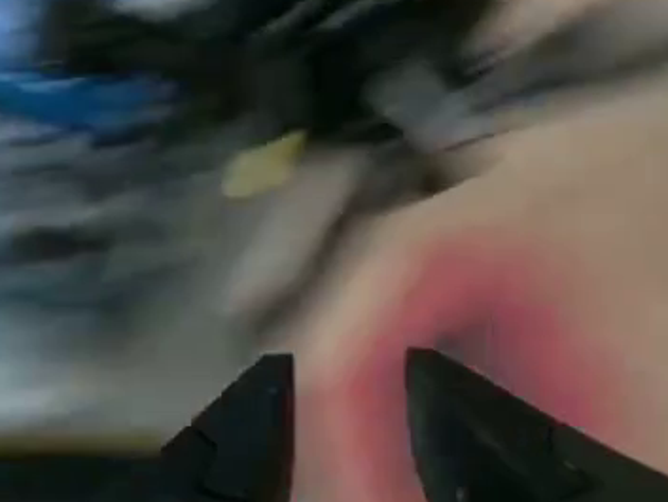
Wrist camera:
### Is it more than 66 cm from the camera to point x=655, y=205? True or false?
False.

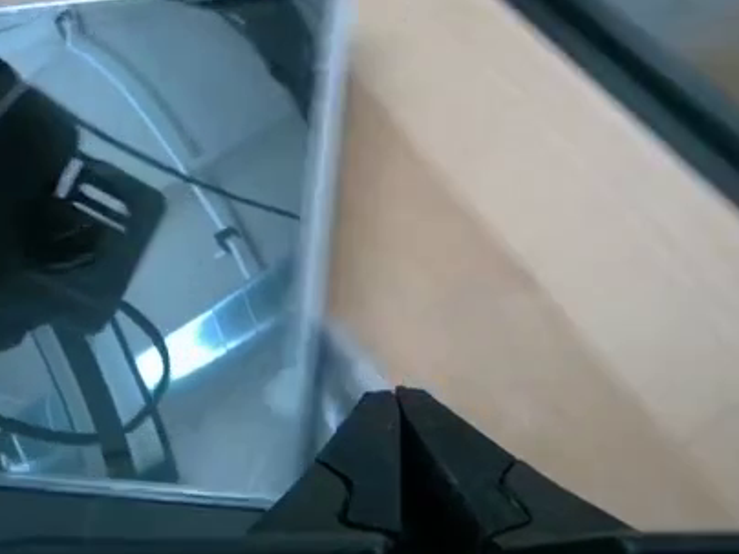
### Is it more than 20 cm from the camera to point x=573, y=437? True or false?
False.

